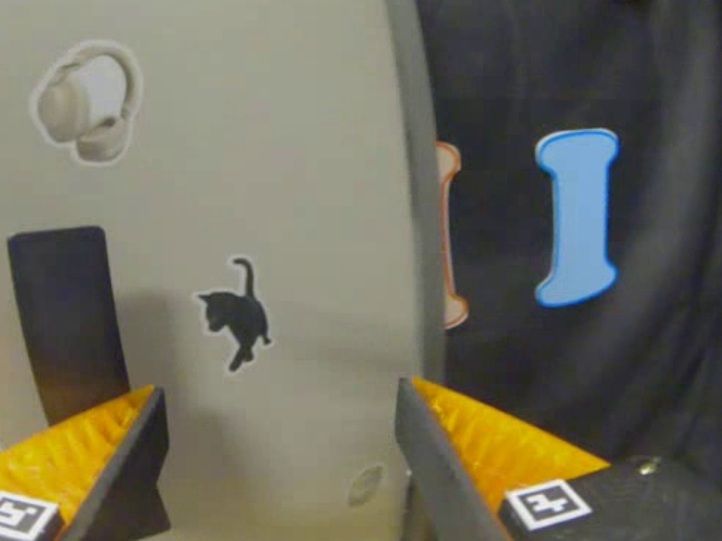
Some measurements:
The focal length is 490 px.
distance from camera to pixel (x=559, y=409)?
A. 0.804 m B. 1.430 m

A. 0.804 m

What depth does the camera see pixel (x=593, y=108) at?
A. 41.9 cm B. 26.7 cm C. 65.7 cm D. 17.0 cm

C. 65.7 cm

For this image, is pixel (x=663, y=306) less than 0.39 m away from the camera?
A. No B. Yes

A. No

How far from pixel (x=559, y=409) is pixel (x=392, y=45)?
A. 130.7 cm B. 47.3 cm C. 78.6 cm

C. 78.6 cm

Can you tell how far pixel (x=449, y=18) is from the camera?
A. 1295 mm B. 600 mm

B. 600 mm

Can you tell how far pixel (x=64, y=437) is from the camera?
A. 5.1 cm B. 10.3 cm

B. 10.3 cm

